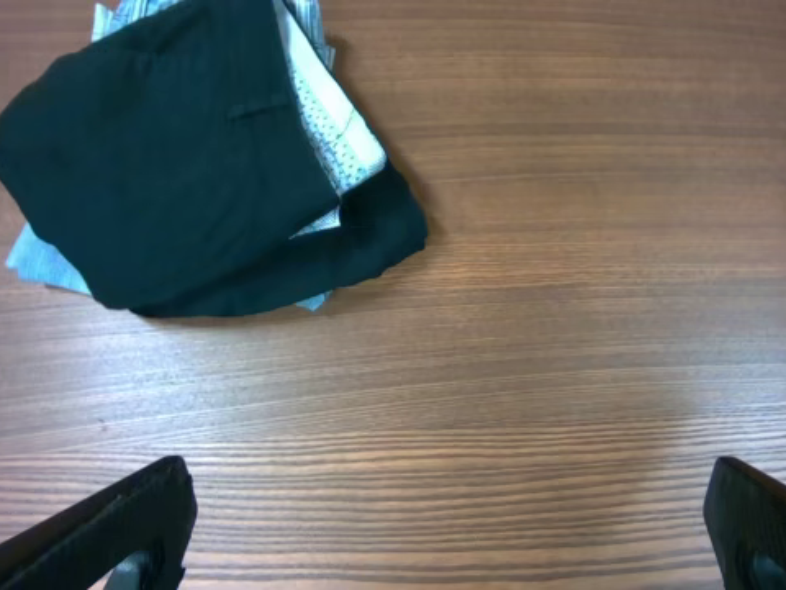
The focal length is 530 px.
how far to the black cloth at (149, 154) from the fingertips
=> 36.2 centimeters
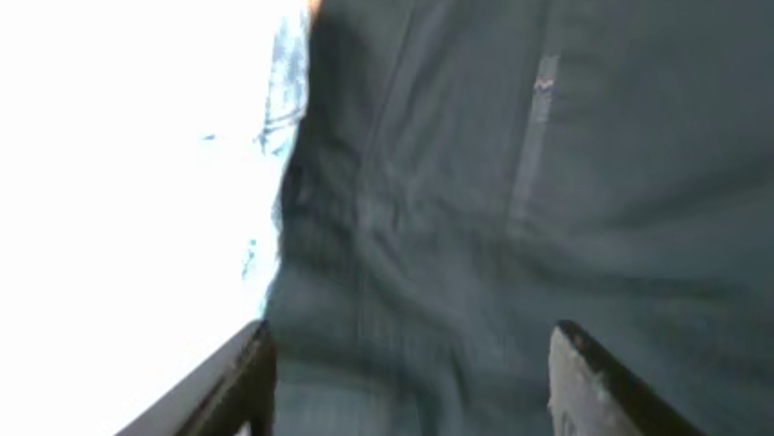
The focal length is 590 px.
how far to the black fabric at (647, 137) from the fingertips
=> 17.4 centimeters
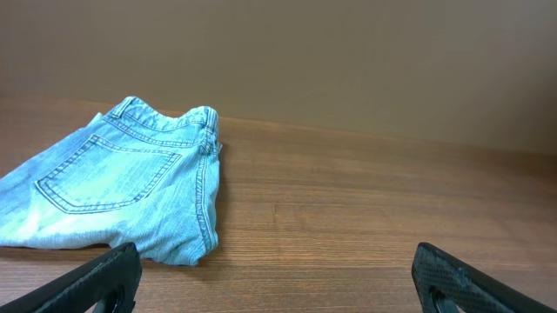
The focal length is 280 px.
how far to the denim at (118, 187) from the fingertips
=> 29.4 centimeters
